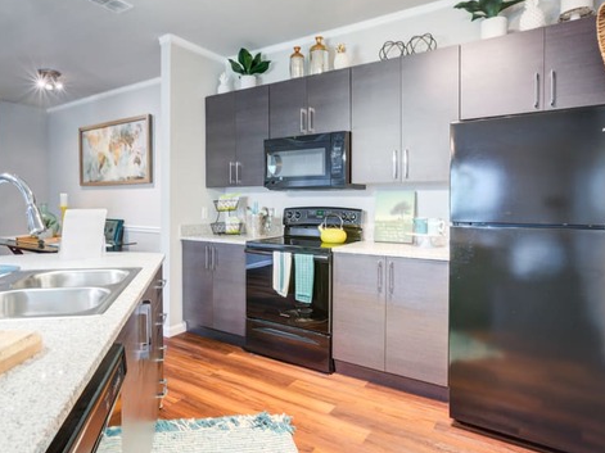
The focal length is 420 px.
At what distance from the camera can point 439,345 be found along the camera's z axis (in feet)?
8.05

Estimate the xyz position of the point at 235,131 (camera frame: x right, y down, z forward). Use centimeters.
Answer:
(-58, -82, 356)

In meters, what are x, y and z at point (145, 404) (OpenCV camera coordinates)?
(-0.56, 0.63, 1.44)

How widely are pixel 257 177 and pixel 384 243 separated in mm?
1175

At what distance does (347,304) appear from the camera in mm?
2752

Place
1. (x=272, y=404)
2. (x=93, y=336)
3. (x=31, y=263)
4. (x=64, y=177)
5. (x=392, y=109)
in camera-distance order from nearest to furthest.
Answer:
(x=93, y=336) < (x=31, y=263) < (x=272, y=404) < (x=392, y=109) < (x=64, y=177)

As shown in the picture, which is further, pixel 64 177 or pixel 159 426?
pixel 64 177

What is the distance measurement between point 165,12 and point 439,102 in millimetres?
2028

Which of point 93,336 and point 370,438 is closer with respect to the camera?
point 93,336

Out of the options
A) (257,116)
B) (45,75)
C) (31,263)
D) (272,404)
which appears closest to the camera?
(31,263)

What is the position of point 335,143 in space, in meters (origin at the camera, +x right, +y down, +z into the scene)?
(0.23, -0.60, 3.00)

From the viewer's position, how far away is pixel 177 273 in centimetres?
353

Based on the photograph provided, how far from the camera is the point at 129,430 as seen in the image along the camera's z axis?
1.11 meters

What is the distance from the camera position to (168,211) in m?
3.43

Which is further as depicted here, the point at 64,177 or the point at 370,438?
the point at 64,177

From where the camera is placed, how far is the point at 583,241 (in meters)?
1.88

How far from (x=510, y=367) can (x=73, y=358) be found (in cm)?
193

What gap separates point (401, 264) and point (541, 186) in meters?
0.87

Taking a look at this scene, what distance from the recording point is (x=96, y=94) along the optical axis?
16.7 ft

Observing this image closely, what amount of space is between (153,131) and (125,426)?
4.09 m

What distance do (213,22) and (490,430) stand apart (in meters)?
3.21

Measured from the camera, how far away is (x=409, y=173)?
9.23ft

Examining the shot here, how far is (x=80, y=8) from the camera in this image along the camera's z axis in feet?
9.31
